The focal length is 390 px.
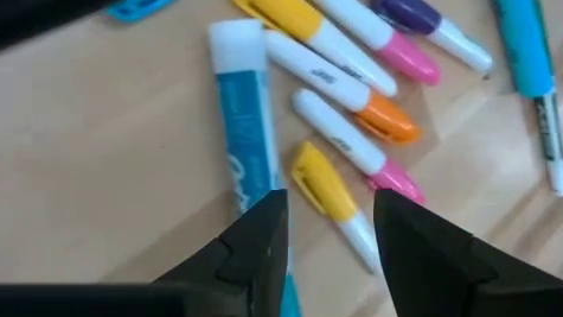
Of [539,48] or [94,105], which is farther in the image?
[539,48]

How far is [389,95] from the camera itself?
0.167 meters

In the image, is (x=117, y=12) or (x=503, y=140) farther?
(x=503, y=140)

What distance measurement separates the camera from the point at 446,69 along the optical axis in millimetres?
193

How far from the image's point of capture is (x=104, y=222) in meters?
0.128

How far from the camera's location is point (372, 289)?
0.627ft

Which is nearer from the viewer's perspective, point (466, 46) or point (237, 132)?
point (237, 132)

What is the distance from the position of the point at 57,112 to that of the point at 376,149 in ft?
0.392

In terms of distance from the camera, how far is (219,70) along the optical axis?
12.8cm

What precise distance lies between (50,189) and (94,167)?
13 millimetres

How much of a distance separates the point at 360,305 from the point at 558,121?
0.176 meters

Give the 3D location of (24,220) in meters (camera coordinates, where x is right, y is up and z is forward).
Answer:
(-0.076, -0.018, 0.117)

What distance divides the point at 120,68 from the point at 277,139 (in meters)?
0.062

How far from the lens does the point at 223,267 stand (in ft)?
0.212

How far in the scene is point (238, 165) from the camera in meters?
0.135

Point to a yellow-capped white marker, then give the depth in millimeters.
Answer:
(331, 196), 160 millimeters

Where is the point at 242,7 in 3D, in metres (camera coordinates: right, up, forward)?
(-0.014, 0.053, 0.133)

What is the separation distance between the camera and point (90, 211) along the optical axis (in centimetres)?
12.6
